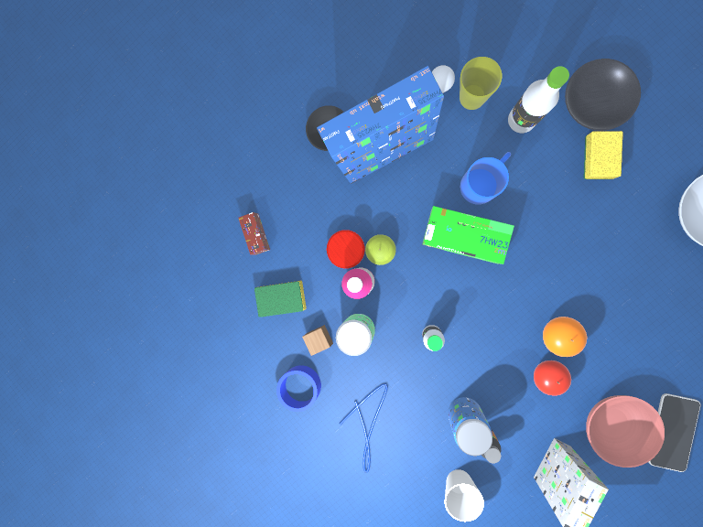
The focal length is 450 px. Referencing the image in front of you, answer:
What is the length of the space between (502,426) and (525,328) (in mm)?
223

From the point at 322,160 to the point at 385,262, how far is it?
27.6 cm

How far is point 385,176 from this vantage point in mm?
1001

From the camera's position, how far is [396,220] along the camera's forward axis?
3.279 feet

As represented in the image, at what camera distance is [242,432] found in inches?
41.25

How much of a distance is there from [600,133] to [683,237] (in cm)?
28.0

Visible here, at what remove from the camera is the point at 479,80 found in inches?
37.31

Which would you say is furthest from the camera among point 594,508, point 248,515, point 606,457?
point 248,515

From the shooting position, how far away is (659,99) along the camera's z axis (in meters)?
0.933

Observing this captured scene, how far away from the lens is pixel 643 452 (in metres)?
0.910

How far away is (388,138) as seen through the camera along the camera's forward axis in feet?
2.628

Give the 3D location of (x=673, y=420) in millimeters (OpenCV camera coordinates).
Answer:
(668, 326, 930)

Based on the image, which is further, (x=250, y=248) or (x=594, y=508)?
(x=250, y=248)

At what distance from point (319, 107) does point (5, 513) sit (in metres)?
1.277

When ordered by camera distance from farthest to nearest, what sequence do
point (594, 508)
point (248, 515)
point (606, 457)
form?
point (248, 515)
point (606, 457)
point (594, 508)

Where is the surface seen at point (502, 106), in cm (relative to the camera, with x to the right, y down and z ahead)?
(32.6, -33.9, 97.0)

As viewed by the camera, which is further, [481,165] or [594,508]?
[481,165]

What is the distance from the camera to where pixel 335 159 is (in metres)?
0.766

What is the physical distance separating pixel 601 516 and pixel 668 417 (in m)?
0.255

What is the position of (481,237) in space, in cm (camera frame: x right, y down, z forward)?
(26.5, -5.4, 91.8)

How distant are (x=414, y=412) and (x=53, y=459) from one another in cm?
90.4

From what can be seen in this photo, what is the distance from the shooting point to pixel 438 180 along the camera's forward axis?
0.988m
